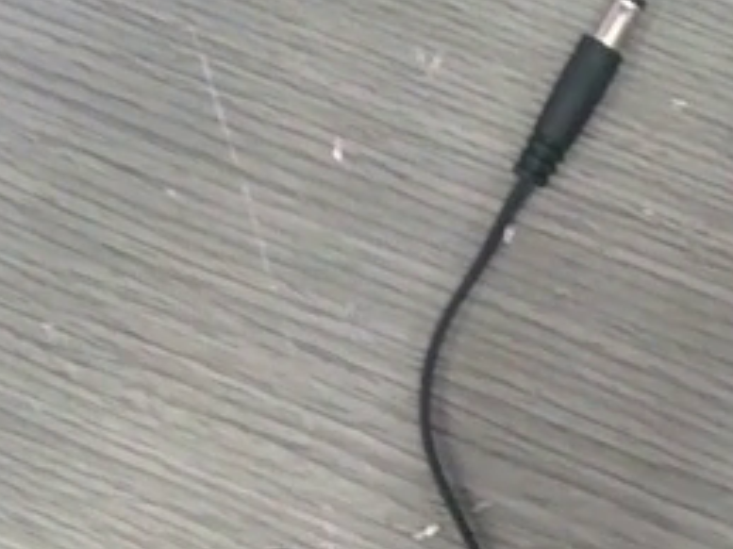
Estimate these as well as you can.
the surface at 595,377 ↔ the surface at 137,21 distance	10.6 cm
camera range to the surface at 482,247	21.8 cm
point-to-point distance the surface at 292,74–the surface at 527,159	4.6 cm
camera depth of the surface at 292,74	23.0 cm
